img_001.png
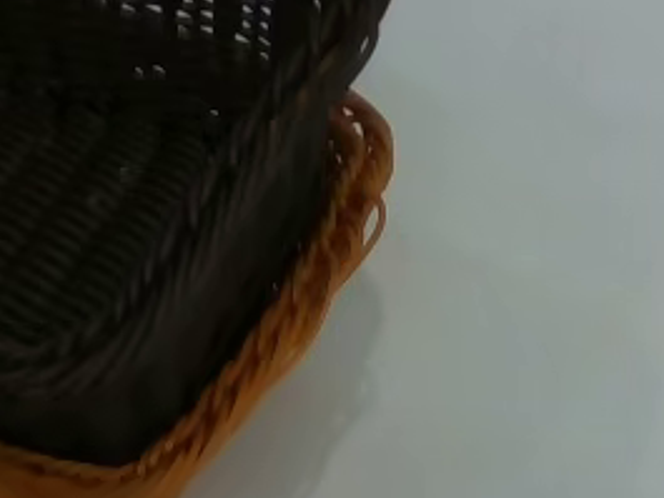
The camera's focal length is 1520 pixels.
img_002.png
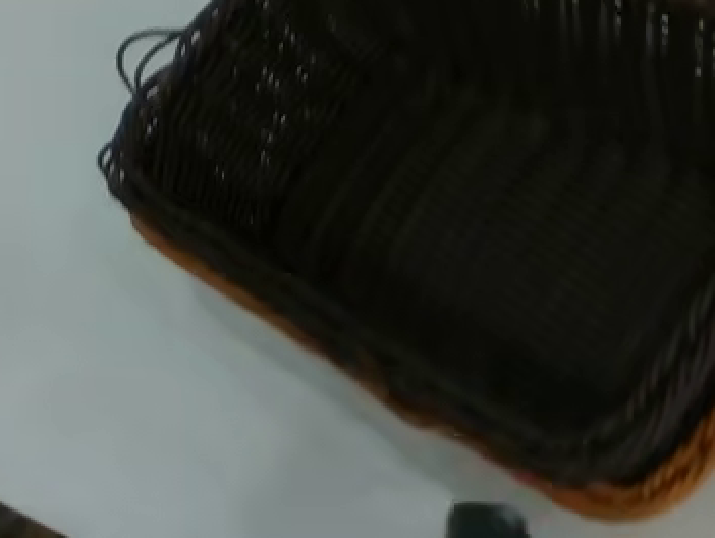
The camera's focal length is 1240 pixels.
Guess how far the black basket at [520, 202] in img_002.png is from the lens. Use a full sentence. From the lens, the black basket at [520, 202] in img_002.png is about 0.619 metres away.
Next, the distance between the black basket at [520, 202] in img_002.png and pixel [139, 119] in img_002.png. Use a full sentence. The Euclidean distance from the black basket at [520, 202] in img_002.png to pixel [139, 119] in img_002.png measures 0.191 metres.
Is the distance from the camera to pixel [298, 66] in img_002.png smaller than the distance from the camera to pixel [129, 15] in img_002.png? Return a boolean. True
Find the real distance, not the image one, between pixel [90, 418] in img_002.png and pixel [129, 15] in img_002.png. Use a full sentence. Pixel [90, 418] in img_002.png and pixel [129, 15] in img_002.png are 0.264 metres apart.
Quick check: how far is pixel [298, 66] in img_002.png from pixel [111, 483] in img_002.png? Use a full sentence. The distance from pixel [298, 66] in img_002.png to pixel [111, 483] in img_002.png is 0.235 metres.
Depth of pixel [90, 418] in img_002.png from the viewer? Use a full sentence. Pixel [90, 418] in img_002.png sits 0.649 metres from the camera.
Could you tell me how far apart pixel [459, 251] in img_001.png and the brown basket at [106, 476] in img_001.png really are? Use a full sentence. Between pixel [459, 251] in img_001.png and the brown basket at [106, 476] in img_001.png, the distance is 0.220 metres.
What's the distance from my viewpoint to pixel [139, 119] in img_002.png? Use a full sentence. The range from the camera to pixel [139, 119] in img_002.png is 0.583 metres.
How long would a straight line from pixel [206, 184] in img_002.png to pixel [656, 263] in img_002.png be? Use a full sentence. The 3D distance between pixel [206, 184] in img_002.png and pixel [656, 263] in img_002.png comes to 0.224 metres.
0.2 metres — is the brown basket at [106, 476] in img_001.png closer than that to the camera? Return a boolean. False
